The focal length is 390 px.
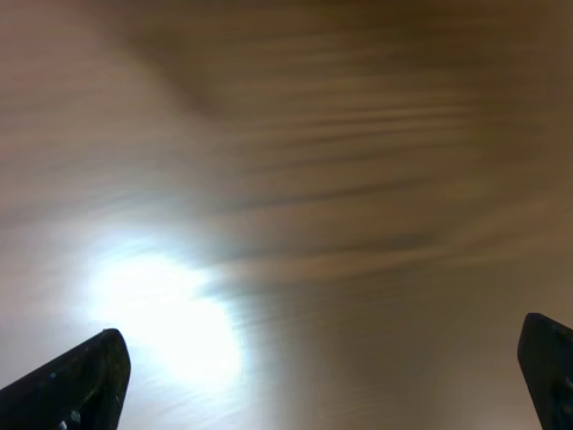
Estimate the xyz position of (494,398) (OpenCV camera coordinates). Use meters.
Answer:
(0.154, 0.135, 0.274)

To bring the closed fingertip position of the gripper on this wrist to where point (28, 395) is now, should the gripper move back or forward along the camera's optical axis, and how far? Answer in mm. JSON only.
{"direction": "back", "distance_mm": 27}

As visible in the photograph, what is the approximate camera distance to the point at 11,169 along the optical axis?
0.165m

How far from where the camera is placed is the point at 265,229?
19.6 cm

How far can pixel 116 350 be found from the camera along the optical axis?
0.095m

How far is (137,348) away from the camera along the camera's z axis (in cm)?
20.4

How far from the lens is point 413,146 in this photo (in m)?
0.196

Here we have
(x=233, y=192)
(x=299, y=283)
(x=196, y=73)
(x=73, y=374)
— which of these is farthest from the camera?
(x=299, y=283)

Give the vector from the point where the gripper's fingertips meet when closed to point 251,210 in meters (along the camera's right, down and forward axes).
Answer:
(-0.023, -0.037, 0.096)

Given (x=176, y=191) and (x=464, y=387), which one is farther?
(x=464, y=387)

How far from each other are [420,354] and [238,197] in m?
0.158

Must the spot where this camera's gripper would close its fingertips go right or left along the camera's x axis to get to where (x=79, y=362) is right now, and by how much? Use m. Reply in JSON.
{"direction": "left", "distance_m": 0.048}

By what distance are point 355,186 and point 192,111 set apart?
86 mm

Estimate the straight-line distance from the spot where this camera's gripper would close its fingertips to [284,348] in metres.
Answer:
0.134

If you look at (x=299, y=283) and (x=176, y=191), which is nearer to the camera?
(x=176, y=191)

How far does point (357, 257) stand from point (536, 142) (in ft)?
0.399

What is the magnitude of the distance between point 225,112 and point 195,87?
1.6 centimetres

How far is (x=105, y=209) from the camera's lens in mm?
178

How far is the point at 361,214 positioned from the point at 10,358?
18.4 cm

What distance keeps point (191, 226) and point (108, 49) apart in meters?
0.081

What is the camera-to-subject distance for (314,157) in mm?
188

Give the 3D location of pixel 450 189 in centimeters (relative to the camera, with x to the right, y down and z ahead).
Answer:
(9.1, -1.4, 20.8)

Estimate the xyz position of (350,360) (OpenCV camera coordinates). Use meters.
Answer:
(0.039, 0.089, 0.234)

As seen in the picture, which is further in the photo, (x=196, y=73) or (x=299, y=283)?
(x=299, y=283)

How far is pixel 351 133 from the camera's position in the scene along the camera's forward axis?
0.187m

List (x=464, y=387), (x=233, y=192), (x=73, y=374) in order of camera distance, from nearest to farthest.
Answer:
(x=73, y=374) < (x=233, y=192) < (x=464, y=387)

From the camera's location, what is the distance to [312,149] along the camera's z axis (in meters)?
0.186
